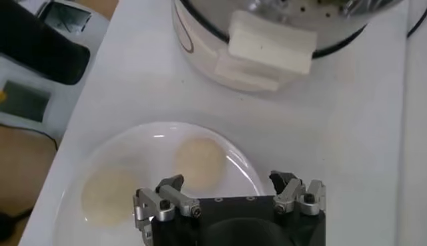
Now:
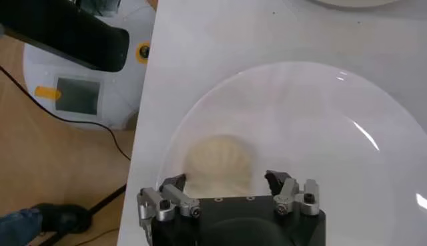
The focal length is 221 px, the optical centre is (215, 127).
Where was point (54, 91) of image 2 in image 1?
[0, 93]
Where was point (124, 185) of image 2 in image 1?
hidden
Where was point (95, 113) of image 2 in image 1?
[40, 121]
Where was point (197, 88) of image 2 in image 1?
[112, 129]
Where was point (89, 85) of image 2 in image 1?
[39, 94]
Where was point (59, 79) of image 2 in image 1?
[8, 83]
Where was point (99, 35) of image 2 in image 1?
[58, 49]
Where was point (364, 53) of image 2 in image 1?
[242, 121]
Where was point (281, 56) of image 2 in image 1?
[182, 114]
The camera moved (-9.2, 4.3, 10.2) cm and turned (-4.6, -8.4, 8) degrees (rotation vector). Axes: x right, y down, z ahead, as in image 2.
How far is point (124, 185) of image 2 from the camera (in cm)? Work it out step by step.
Same point in image 1: hidden, so can't triangulate
Depth by eye ≈ 100.6 cm
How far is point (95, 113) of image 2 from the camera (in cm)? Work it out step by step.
Same point in image 1: (40, 121)
Lens distortion: small
With the camera's turn undone = (40, 121) rotated by (4.6, 8.4, -8) degrees = (87, 125)
Parallax in y = 125 - 113 = 12 px
Pixels from centre = 125 - 127 = -2 px
Depth = (focal length × move down - pixels from centre × move ahead) / parallax = (221 × 4.3 - (-2) × 10.2) / 12 = (950.3 - (-20.4)) / 12 = 970.7 / 12 = 80.9 cm
